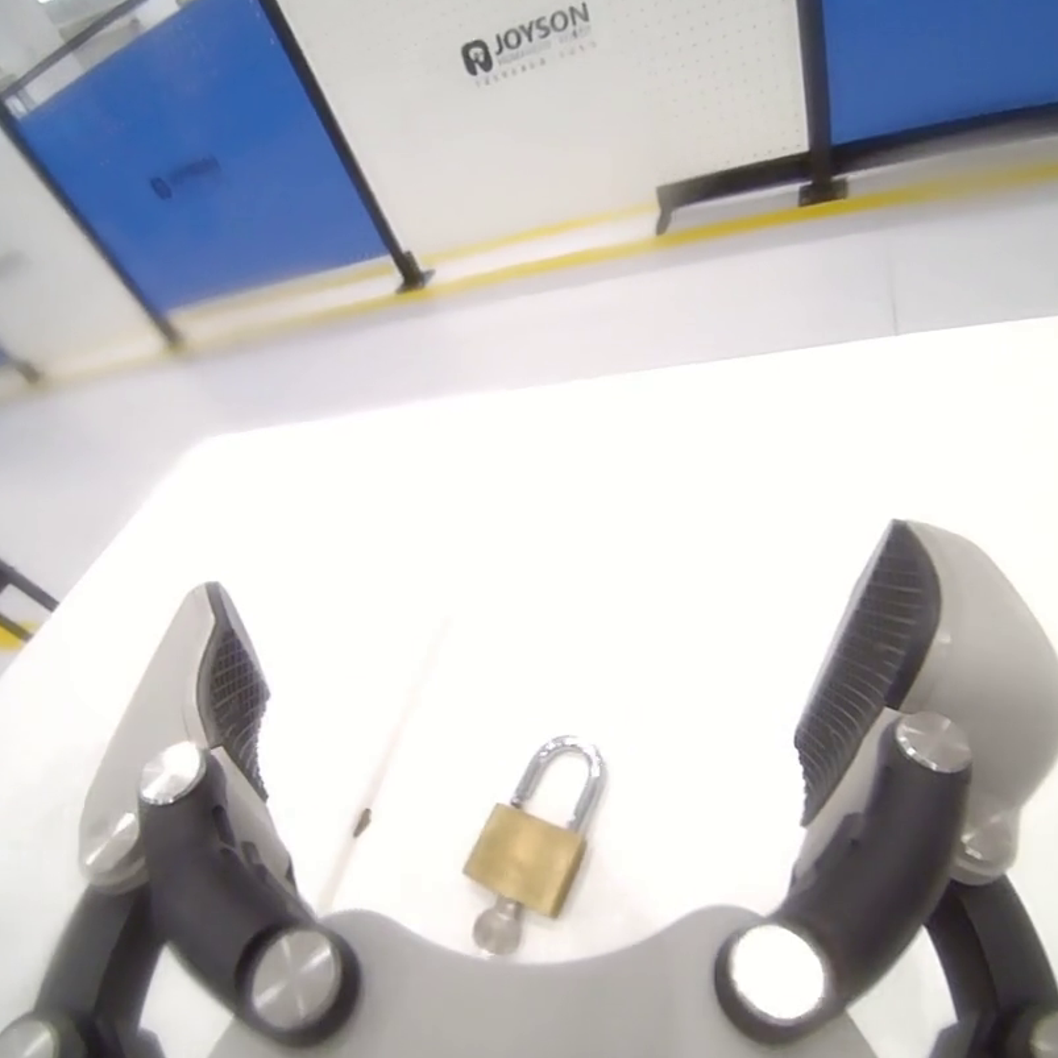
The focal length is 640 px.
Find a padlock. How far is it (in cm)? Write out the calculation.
Position in the image: (525, 858)
Edges: (507, 901), (576, 738)
Apparent size = √((576 - 507)² + (901 - 738)²) = 177 px
Physical size ≈ 7.5 cm
Distance = focal length × physical size / apparent size = 640 × 7.5 / 177 = 27.1 cm
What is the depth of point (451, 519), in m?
0.436
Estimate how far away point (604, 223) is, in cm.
207.3
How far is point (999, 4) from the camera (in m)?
1.355
